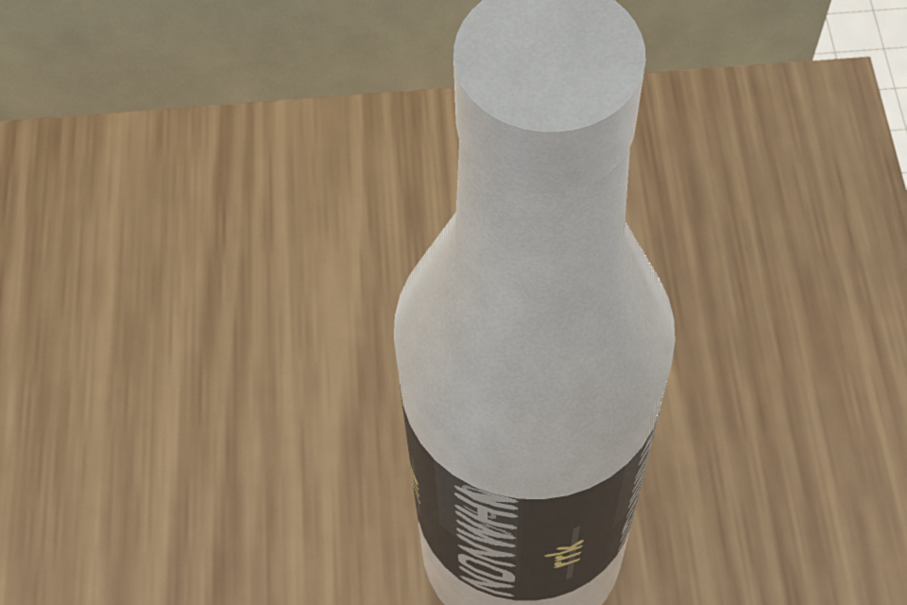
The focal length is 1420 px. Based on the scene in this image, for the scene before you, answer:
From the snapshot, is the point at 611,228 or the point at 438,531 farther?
the point at 438,531

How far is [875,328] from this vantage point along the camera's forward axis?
1.498ft

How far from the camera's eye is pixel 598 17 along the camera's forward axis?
226 mm

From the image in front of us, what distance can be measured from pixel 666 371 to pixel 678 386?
0.15 m

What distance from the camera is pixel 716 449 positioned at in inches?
17.24

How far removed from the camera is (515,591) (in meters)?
0.37

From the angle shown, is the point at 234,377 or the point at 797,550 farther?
the point at 234,377

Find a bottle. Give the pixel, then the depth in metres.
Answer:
(535, 316), 0.264 metres

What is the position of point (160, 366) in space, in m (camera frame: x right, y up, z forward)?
(-0.094, -0.020, 0.456)

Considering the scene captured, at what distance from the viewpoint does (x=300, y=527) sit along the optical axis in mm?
429

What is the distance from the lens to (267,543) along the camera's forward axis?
0.43 m

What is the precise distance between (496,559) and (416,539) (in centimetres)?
8.1

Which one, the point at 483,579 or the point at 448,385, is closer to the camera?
the point at 448,385

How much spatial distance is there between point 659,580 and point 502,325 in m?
0.18

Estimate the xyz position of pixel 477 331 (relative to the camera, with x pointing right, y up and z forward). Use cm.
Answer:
(0.5, -0.5, 27.1)

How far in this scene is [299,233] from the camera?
1.571 ft

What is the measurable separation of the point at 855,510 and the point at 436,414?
187mm

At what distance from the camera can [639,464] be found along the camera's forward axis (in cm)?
32.5
